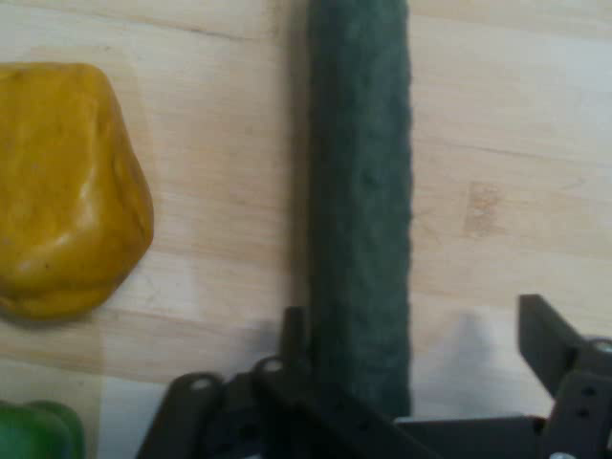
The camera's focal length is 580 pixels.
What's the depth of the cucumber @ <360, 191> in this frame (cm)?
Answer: Somewhere near 18.7 cm.
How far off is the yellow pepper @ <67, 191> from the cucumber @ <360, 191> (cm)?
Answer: My estimate is 9.1 cm.
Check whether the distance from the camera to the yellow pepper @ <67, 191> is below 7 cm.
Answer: no
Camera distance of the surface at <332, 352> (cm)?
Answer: Close to 18.1 cm.
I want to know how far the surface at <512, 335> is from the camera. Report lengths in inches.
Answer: Somewhere near 8.7 in.
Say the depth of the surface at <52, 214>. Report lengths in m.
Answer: Close to 0.177 m.
